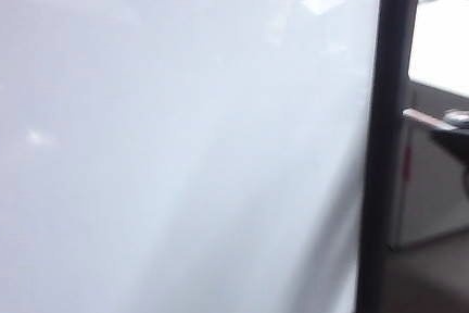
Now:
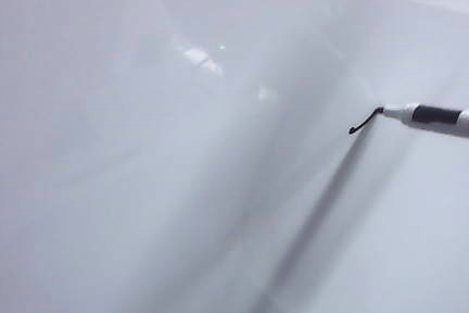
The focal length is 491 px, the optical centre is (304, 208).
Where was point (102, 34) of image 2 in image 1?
out of view
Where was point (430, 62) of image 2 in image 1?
[181, 66]
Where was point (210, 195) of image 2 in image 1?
out of view
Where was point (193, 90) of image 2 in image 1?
out of view
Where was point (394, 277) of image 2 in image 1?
out of view
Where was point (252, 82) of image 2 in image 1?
out of view
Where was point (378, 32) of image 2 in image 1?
[90, 13]
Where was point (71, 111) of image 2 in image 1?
out of view
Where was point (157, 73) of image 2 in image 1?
out of view
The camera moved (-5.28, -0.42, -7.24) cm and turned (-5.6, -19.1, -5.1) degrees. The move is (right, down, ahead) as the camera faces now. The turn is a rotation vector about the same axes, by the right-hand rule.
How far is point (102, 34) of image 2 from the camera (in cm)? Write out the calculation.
Match in image 1: out of view, so can't triangulate
Estimated depth ≈ 20.4 cm
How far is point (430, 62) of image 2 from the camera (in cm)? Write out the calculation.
Match in image 1: (181, 66)
Lens distortion: small
Corrected for the turn = (181, 66) rotated by (5.6, 19.1, 5.1) degrees = (361, 13)
Parallax in x = 361 − 430 = -69 px
Pixels from centre = 361 − 304 = 57 px
Depth = (focal length × move right − pixels from centre × move ahead) ÷ parallax = (491 × (-5.28) − 57 × (-7.24)) ÷ (-69) = (-2592.48 − (-412.68)) ÷ (-69) = -2179.8 ÷ (-69) = 31.6 cm
